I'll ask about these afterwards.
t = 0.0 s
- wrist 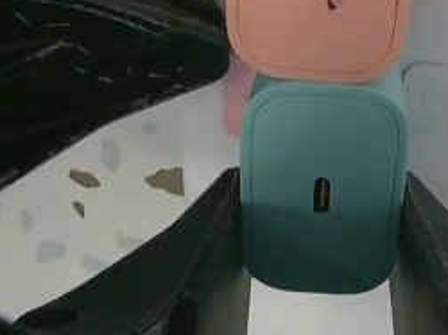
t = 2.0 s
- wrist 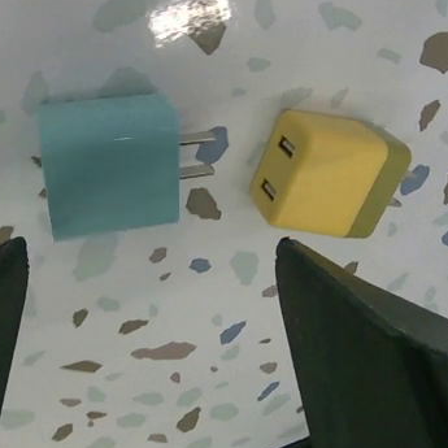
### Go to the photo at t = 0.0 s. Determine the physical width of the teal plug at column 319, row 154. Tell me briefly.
Somewhere near 0.027 m.

